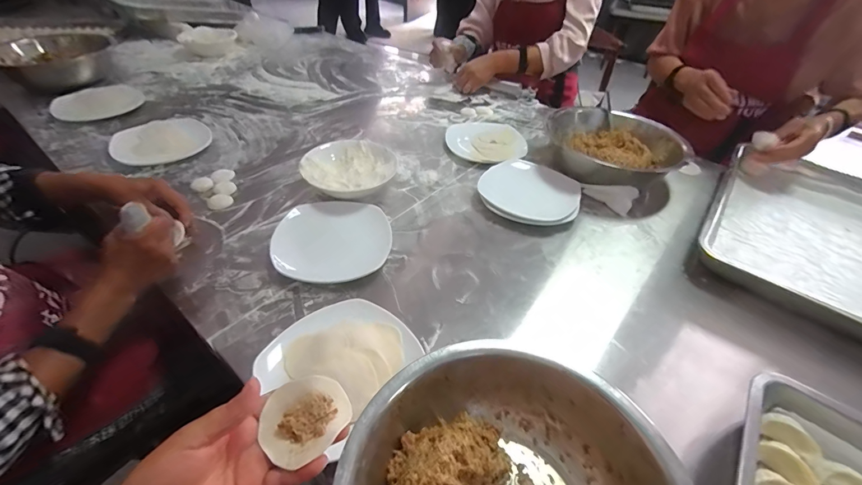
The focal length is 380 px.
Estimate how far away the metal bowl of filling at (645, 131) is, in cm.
79.6
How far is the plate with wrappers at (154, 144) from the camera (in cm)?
80.4
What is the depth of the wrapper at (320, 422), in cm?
30.6
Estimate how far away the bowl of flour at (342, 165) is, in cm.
72.0
